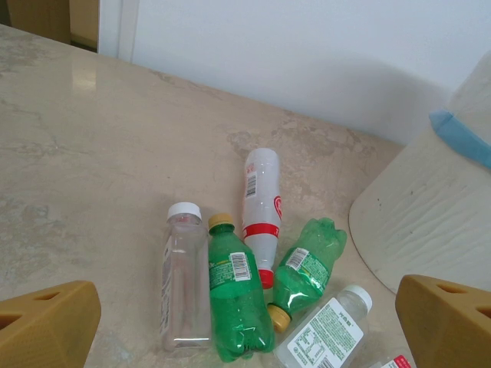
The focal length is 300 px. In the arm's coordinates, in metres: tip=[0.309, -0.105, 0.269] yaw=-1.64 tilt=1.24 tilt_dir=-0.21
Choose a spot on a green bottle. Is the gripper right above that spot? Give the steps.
Green bottle: pixel (304, 271)
Going straight down, the gripper lands: below the image
Gap right in the image ~ 0.157 m
Gap up in the image ~ 0.127 m
Image right, in the arm's axes = (cos(yaw), sin(yaw)) = (cos(-1.64), sin(-1.64)) = (-0.069, -0.998)
Image up, in the arm's axes = (-sin(yaw), cos(yaw)) = (0.998, -0.069)
Move = gap right * image right + gap up * image up = 0.157 * (-0.069, -0.998) + 0.127 * (0.998, -0.069) = (0.116, -0.165) m
Target = tip + move = (0.309, -0.105) + (0.116, -0.165) = (0.425, -0.270) m
Length of the move = sqrt(0.116**2 + (-0.165)**2) = 0.202 m
Lined up (within 0.02 m)? 0.202 >= 0.02, so no
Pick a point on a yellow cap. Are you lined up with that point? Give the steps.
Yellow cap: pixel (280, 318)
Going straight down, the gripper lands: below the image
Gap right in the image ~ 0.134 m
Gap up in the image ~ 0.077 m
Image right, in the arm's axes = (cos(yaw), sin(yaw)) = (cos(-1.64), sin(-1.64)) = (-0.069, -0.998)
Image up, in the arm's axes = (-sin(yaw), cos(yaw)) = (0.998, -0.069)
Move = gap right * image right + gap up * image up = 0.134 * (-0.069, -0.998) + 0.077 * (0.998, -0.069) = (0.068, -0.139) m
Target = tip + move = (0.309, -0.105) + (0.068, -0.139) = (0.377, -0.244) m
Length of the move = sqrt(0.068**2 + (-0.139)**2) = 0.155 m
Lined up (within 0.02 m)? 0.155 >= 0.02, so no
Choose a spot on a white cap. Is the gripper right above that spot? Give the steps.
White cap: pixel (182, 207)
Going straight down, the gripper lands: below the image
Gap right in the image ~ 0.003 m
Gap up in the image ~ 0.178 m
Image right, in the arm's axes = (cos(yaw), sin(yaw)) = (cos(-1.64), sin(-1.64)) = (-0.069, -0.998)
Image up, in the arm's axes = (-sin(yaw), cos(yaw)) = (0.998, -0.069)
Move = gap right * image right + gap up * image up = 0.003 * (-0.069, -0.998) + 0.178 * (0.998, -0.069) = (0.177, -0.015) m
Target = tip + move = (0.309, -0.105) + (0.177, -0.015) = (0.486, -0.120) m
Length of the move = sqrt(0.177**2 + (-0.015)**2) = 0.178 m
Lined up (within 0.02 m)? 0.178 >= 0.02, so no
